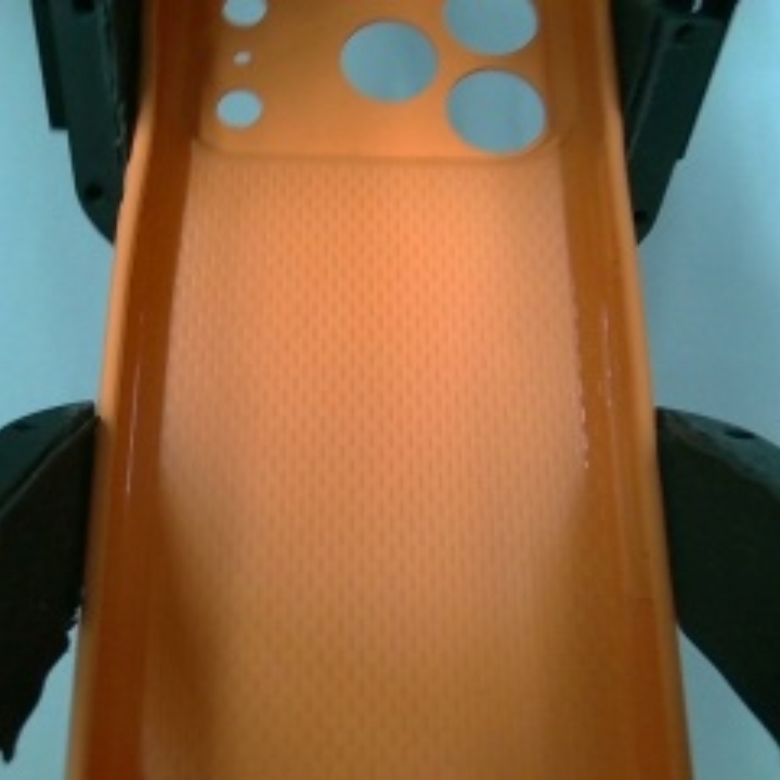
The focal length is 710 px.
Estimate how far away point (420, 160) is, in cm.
10.1
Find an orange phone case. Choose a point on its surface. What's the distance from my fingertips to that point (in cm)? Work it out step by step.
Where the fingertips would meet: at (353, 431), depth: about 11.2 cm
Orange phone case: at (378, 606), depth: about 8.7 cm
Ahead = object depth - fingertip depth = 8.7 - 11.2 = -2.5 cm
Right of the fingertips: about 0.1 cm
Down from the fingertips: about 2.0 cm
Distance = sqrt(ahead^2 + right^2 + down^2) = sqrt((-2.5)^2 + 0.1^2 + 2.0^2) = 3.2 cm
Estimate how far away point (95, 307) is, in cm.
21.2
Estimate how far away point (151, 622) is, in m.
0.087
